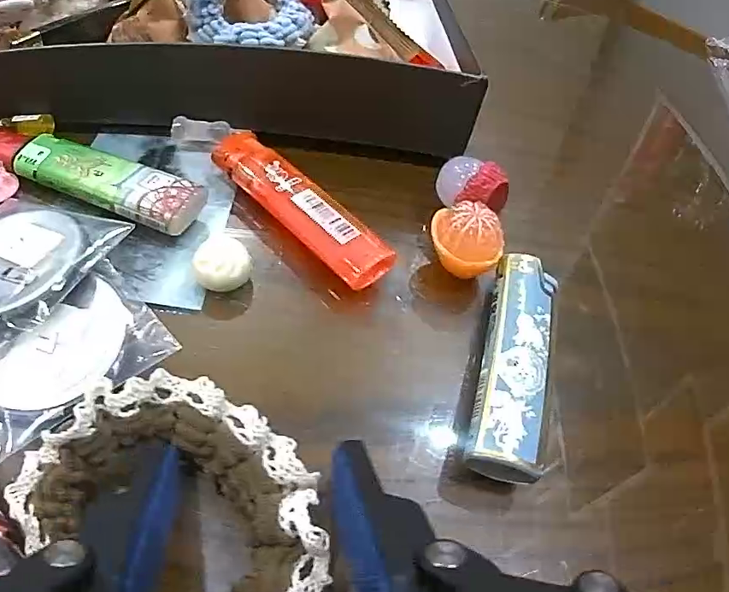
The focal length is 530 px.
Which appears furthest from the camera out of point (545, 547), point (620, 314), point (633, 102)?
point (633, 102)

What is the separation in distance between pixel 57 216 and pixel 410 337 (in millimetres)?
124

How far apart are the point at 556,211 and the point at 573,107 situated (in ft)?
0.389

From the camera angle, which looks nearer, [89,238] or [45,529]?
[45,529]

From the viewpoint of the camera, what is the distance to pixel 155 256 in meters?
0.167

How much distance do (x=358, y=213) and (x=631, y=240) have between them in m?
0.130

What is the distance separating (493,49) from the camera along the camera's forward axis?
0.329m

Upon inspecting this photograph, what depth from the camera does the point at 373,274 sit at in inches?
6.61

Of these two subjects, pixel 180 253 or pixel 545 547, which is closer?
pixel 545 547

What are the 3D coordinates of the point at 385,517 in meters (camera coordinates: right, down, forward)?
(0.005, 0.041, 0.092)

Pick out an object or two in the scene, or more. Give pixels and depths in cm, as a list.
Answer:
- blue-white lighter [511,366]: 14.8 cm

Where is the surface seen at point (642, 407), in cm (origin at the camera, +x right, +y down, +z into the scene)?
(10.0, 3.7, 16.5)

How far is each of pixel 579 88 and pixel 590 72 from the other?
4.2 centimetres

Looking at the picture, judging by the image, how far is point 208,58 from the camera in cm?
18.0

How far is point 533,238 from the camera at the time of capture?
207mm

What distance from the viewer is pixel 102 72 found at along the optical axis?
0.599 feet

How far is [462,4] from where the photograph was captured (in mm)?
386

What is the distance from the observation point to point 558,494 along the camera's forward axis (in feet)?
0.462
